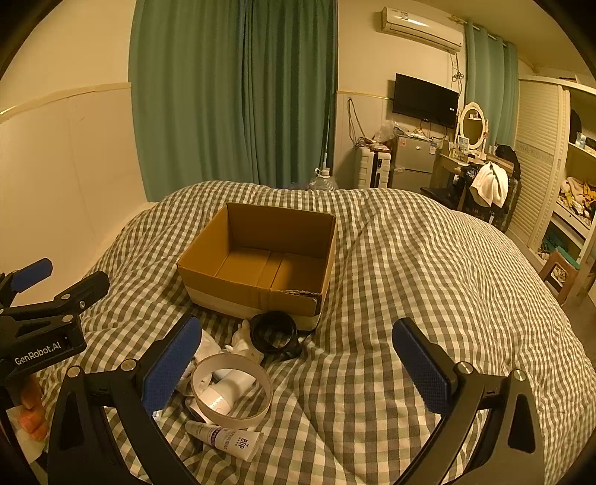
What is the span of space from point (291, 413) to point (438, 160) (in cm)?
248.0

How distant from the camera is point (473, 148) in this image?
1.783 metres

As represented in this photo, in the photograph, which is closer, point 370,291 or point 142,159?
point 370,291

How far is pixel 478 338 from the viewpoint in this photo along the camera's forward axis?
0.203 metres

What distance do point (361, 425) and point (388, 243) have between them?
33.0 cm

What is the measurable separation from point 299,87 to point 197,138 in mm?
1246

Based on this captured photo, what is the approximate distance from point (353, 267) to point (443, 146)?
2.345 m

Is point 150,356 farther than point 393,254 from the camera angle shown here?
No

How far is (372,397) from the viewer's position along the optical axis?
0.168 m

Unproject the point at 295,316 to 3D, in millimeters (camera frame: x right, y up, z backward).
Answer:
(-3, -94, -317)

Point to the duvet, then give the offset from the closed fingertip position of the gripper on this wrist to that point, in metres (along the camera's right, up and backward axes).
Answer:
(409, 269), offset (0.172, 0.007, -0.197)

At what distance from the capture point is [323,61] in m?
1.726

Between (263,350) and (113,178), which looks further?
(113,178)

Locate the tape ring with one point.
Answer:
(232, 389)

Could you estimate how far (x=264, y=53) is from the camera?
1693 mm

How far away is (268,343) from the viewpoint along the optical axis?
0.981 ft

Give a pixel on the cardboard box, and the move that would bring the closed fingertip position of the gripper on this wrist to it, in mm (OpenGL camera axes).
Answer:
(260,294), offset (-50, -22, -169)

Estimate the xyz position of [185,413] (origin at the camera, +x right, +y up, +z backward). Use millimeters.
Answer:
(-140, -202, -205)

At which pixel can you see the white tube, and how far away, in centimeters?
(227,438), 15.6 centimeters

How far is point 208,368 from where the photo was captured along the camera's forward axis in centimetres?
22.4

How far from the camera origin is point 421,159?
1769 millimetres
